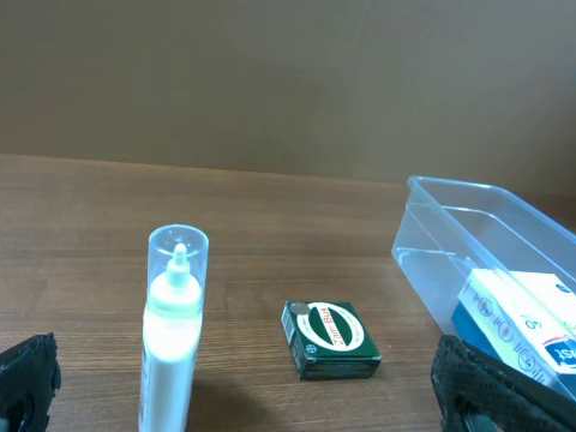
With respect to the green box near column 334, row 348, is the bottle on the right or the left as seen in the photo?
Left
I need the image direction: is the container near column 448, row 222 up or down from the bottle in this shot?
Up
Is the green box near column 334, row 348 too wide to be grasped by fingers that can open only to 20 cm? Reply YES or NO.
NO
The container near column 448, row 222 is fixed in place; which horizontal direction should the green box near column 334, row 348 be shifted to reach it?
Right
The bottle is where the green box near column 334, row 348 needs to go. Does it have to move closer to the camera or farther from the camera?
Closer
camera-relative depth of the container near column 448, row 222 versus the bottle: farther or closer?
Farther
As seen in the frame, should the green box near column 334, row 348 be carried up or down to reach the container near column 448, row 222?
Up
